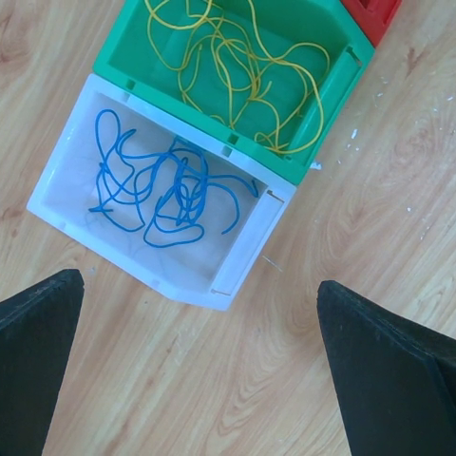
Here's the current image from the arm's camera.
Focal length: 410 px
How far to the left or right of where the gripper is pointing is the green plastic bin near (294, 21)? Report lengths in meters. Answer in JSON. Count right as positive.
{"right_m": 0.070}
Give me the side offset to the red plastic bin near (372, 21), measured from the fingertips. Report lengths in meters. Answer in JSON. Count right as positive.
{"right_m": 0.124}
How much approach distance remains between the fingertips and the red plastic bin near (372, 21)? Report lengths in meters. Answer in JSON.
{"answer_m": 0.233}
